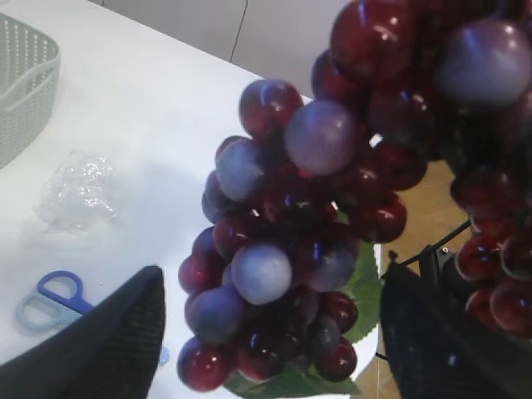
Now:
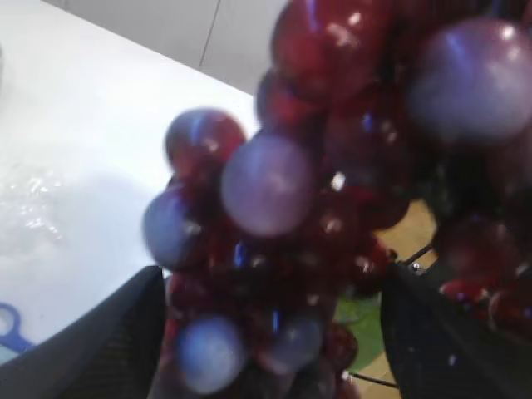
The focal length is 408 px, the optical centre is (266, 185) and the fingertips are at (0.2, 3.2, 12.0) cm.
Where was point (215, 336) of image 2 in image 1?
[270, 257]
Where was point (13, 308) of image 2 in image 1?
[76, 277]
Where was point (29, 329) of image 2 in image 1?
[90, 294]
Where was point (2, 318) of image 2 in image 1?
[66, 285]
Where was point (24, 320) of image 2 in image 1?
[86, 286]
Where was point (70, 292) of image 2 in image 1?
[124, 263]
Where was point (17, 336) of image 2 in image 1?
[80, 299]
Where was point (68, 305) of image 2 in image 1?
[123, 275]
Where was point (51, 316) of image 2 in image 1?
[109, 284]
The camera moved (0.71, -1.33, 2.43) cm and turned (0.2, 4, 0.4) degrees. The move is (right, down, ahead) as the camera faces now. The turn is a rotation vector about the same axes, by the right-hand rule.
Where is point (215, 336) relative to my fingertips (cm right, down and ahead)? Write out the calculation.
Same point in image 1: (270, 257)
Lens distortion: small
Corrected for the turn = (270, 257) rotated by (-0.2, -4, -0.4) degrees = (242, 259)
Shift in y = 259 - 336 = -77 px
Pixels from centre = 259 - 185 = 74 px
Depth = (focal length * move down - pixels from centre * move ahead) / shift = (408 * (-1.33) - 74 * 2.43) / (-77) = (-542.64 - 179.82) / (-77) = -722.46 / (-77) = 9.4 cm
Right of the camera = (x - centre x) * depth / focal length = (215 - 266) * 9.4 / 408 = -1.2 cm
Down from the camera = (y - centre y) * depth / focal length = (336 - 185) * 9.4 / 408 = 3.5 cm
From the fingertips = (right, down, depth) - fingertips = (-1.2, 3.5, 9.4) - (0.2, 3.2, 12.0) = (-1.4, 0.3, -2.6) cm
If I closed now, would that point be between the fingertips? maybe
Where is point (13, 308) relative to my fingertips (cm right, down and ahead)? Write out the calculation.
Same point in image 1: (76, 277)
Lens distortion: small
Corrected for the turn = (76, 277) rotated by (-0.2, -4, -0.4) degrees = (41, 283)
Shift in x = 41 - 13 = 28 px
Pixels from centre = 41 - 266 = -225 px
Depth = (focal length * move right - pixels from centre * move ahead) / shift = (408 * 0.71 - (-225) * 2.43) / 28 = (289.68 - (-546.75)) / 28 = 836.43 / 28 = 29.9 cm
Right of the camera ≈ -18.3 cm
Down from the camera ≈ 8.9 cm
From the fingertips = (right, down, depth) - fingertips = (-18.3, 8.9, 29.9) - (0.2, 3.2, 12.0) = (-18.5, 5.7, 17.9) cm
If I closed now, would that point be between the fingertips? no
